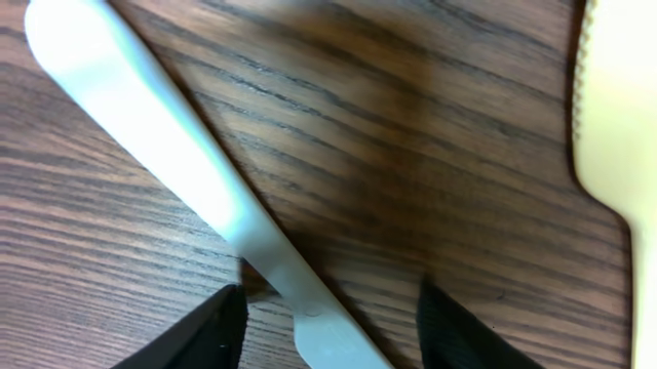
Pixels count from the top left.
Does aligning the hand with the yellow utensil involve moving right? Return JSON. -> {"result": true}
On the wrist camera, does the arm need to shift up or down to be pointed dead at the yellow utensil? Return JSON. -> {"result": "up"}
